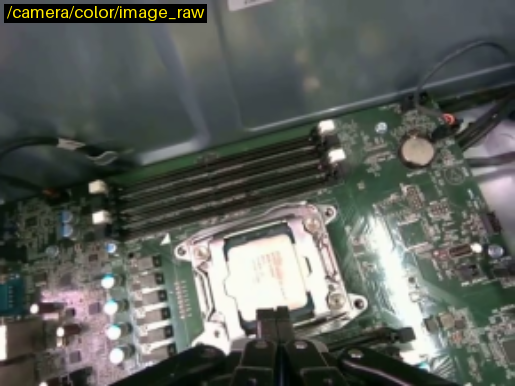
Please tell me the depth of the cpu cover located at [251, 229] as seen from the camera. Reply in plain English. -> Around 192 millimeters.
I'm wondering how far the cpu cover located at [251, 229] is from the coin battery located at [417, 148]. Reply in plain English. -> approx 117 millimeters
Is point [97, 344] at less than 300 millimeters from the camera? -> Yes
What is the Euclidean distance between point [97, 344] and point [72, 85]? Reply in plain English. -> About 143 millimeters apart.
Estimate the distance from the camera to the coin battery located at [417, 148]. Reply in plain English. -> It's roughly 202 millimeters from the lens.
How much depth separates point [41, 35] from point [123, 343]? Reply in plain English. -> Looks like 71 millimeters.
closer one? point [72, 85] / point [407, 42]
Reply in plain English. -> point [72, 85]
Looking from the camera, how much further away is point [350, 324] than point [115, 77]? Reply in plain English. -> Point [350, 324] is 39 millimeters farther back.
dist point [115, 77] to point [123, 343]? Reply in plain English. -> Approximately 146 millimeters.
